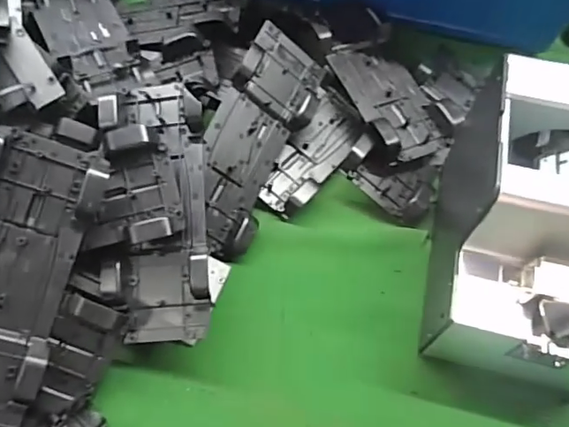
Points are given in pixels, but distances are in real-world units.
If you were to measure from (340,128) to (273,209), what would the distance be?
0.362 feet

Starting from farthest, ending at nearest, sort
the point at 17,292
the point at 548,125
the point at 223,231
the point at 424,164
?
1. the point at 424,164
2. the point at 223,231
3. the point at 548,125
4. the point at 17,292

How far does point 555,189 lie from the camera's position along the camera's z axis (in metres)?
0.340

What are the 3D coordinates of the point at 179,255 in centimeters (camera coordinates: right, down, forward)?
(-7.6, 3.1, 35.9)

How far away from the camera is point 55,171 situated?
338 millimetres

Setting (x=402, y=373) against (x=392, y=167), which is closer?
(x=402, y=373)

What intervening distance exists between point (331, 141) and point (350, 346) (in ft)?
0.636

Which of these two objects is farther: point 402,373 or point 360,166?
point 360,166

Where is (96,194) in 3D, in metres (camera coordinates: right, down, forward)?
(-0.123, -0.011, 0.327)

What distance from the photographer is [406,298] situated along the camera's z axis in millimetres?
406

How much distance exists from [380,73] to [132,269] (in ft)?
0.952

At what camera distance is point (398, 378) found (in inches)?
14.92

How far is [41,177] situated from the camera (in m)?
0.335

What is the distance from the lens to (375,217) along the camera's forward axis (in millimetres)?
447

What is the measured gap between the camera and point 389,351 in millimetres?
388

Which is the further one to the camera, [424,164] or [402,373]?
[424,164]

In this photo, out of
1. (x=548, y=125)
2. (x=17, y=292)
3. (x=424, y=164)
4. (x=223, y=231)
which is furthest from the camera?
(x=424, y=164)

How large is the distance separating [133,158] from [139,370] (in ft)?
0.519

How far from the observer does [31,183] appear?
0.333 metres

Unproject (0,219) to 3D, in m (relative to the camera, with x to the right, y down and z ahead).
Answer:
(-0.188, 0.005, 0.327)

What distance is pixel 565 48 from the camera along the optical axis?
584mm

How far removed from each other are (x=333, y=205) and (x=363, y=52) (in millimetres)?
157

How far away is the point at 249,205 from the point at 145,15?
224 millimetres
